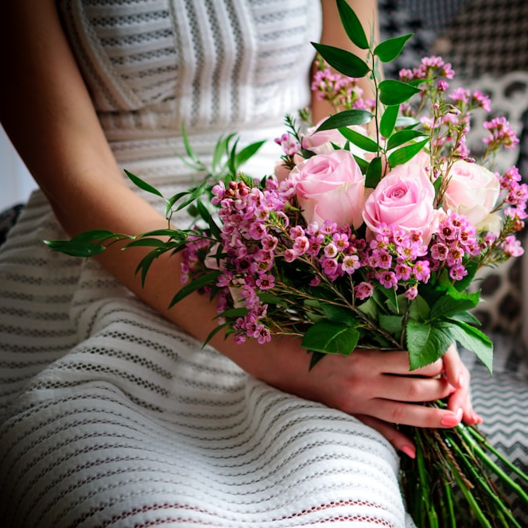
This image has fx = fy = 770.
<question>The green leaf at pixel (75, 248) is how far from the camera?</question>
<answer>I'd estimate 67 cm.</answer>
